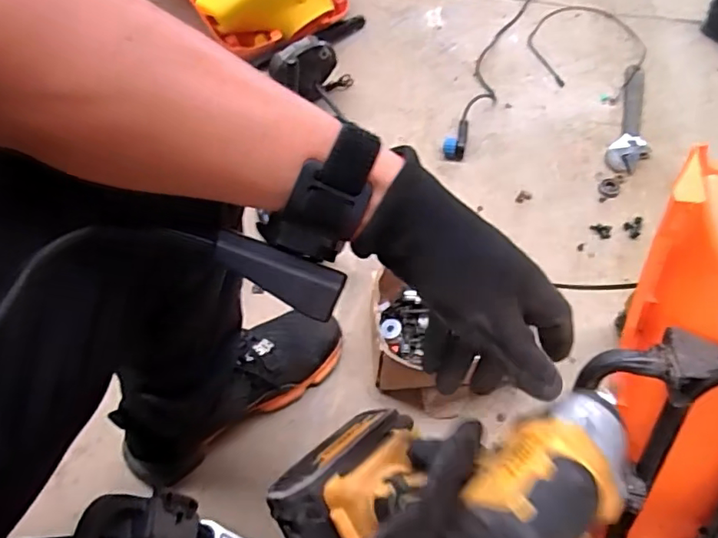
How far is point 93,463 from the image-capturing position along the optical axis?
2.234 ft

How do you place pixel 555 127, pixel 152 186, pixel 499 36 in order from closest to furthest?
pixel 152 186 < pixel 555 127 < pixel 499 36

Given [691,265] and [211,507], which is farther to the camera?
[211,507]

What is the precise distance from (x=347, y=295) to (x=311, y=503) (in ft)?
1.31

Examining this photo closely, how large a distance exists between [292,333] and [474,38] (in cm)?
73.8

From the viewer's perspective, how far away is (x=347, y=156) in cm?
26.0

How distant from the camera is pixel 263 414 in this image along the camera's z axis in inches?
27.12

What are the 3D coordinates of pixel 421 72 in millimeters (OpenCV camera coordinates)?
(127, -395, 1077)

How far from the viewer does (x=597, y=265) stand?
2.580ft

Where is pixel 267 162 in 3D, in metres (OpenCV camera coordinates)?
(-0.040, -0.049, 0.255)

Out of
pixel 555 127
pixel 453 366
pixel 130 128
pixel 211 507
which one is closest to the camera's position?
pixel 130 128

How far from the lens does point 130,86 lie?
237 millimetres

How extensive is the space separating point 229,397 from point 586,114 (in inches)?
30.07

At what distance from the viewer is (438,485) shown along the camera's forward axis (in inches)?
12.11

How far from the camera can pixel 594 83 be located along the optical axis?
99.2cm

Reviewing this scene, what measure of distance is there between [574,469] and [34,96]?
29.5 centimetres

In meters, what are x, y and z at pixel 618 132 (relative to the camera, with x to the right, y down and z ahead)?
(0.459, -0.243, 0.905)

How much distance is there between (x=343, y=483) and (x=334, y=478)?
0.036 feet

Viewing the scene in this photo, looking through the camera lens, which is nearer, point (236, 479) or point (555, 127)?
point (236, 479)

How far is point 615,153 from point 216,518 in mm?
794

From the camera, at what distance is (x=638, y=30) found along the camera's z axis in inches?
43.06

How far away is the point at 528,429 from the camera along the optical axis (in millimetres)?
298

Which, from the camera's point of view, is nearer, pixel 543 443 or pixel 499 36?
pixel 543 443
